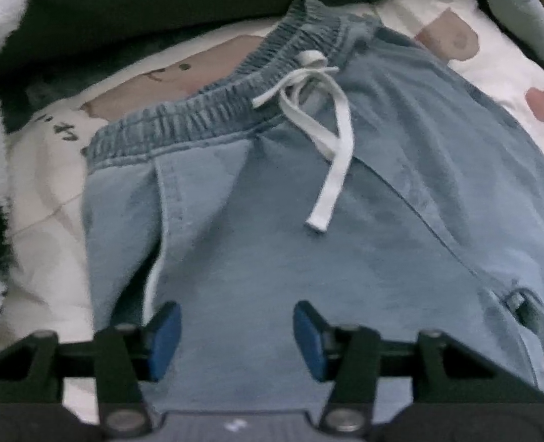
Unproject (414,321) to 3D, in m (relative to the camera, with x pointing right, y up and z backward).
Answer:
(0.107, -0.074, -0.254)

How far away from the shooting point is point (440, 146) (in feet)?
1.090

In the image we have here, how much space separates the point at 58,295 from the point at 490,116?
0.478 metres

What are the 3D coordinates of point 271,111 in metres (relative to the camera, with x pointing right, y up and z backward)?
(0.000, 0.087, -0.286)

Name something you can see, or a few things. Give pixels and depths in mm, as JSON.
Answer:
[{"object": "cream printed bedsheet", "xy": [48, 179], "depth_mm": 218}, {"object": "light-blue jeans", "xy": [290, 230], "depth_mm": 258}]

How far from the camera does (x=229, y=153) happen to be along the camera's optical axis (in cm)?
24.0

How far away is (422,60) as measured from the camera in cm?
37.8

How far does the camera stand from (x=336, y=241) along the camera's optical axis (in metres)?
0.264

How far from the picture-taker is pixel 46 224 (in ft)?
0.681

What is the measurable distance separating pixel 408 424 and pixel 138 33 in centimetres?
34.6

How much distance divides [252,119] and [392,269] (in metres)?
0.155

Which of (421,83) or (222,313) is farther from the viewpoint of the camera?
(421,83)

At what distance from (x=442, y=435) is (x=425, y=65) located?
424 mm

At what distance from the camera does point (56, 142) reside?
228 millimetres

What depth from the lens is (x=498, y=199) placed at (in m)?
0.341

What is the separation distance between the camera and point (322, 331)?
0.105 metres

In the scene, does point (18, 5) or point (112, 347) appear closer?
point (112, 347)

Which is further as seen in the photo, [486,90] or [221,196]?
[486,90]
